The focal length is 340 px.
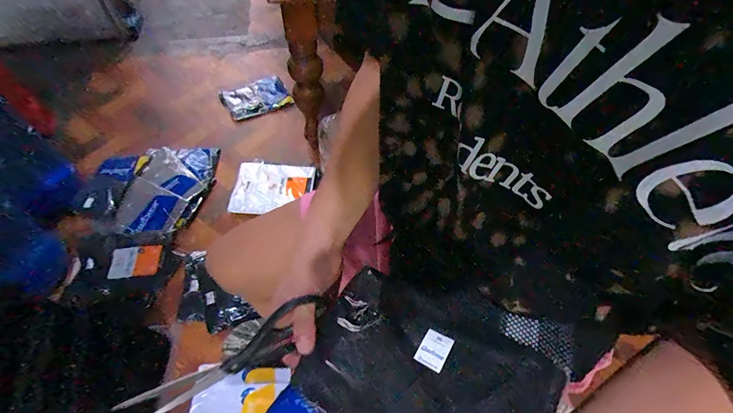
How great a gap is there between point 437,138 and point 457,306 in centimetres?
16.1

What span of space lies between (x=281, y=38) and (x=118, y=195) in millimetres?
1235

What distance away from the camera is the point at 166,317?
0.980 metres

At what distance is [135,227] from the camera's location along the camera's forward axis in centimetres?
113.1

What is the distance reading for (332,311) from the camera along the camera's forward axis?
34.4cm

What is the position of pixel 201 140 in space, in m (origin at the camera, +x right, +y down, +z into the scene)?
(-0.696, -0.279, 1.440)

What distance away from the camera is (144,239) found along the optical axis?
43.42 inches

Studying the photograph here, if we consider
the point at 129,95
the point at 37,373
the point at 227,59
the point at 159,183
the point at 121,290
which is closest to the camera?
the point at 37,373

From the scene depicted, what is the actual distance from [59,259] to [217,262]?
31.32 inches

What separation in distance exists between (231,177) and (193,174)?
147 millimetres

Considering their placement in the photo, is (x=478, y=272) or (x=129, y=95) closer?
(x=478, y=272)

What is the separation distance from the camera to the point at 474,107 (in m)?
0.240

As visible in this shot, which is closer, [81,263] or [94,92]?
[81,263]

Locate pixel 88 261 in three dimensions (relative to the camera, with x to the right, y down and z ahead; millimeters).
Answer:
(-849, 167, 1041)

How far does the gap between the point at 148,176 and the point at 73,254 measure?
1.128 ft

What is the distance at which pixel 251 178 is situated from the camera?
1.275 m

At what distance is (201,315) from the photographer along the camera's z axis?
1.014 m

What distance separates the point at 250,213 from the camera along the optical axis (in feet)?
3.958

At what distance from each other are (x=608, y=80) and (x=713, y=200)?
7.7 cm

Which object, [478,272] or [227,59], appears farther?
[227,59]

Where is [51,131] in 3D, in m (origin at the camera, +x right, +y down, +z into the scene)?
(-1.171, -0.279, 1.268)

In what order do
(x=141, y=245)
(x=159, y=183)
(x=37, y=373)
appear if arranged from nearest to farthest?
(x=37, y=373)
(x=141, y=245)
(x=159, y=183)

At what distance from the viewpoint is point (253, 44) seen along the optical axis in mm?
1864
